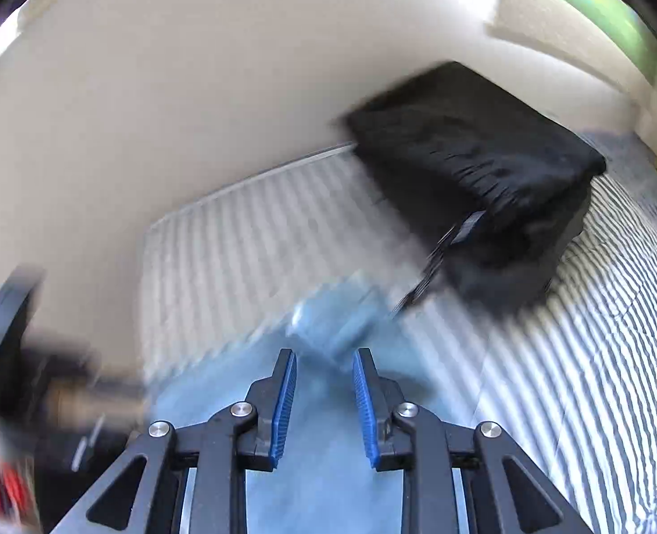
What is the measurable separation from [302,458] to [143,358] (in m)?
0.243

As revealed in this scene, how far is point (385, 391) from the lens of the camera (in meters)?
0.088

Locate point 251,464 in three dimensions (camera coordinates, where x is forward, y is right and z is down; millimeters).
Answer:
(60, -21, 55)

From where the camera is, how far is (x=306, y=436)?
22.1 centimetres

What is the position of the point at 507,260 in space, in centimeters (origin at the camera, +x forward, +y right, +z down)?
(22.5, 17.1, -0.9)

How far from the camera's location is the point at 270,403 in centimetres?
8.2

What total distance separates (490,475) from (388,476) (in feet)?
0.658

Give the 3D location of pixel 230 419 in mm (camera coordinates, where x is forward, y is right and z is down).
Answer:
(68, -29, 44)

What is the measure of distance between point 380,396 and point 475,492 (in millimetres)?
47

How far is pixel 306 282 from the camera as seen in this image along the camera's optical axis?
330 millimetres

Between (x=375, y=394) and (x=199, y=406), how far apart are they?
0.243 meters

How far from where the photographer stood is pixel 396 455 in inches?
2.41

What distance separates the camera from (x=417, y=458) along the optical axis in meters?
0.055

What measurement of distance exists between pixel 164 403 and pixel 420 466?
0.302 metres

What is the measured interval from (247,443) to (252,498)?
0.214 meters

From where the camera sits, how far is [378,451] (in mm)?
63

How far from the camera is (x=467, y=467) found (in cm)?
5.9

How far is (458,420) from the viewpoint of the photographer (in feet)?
0.736
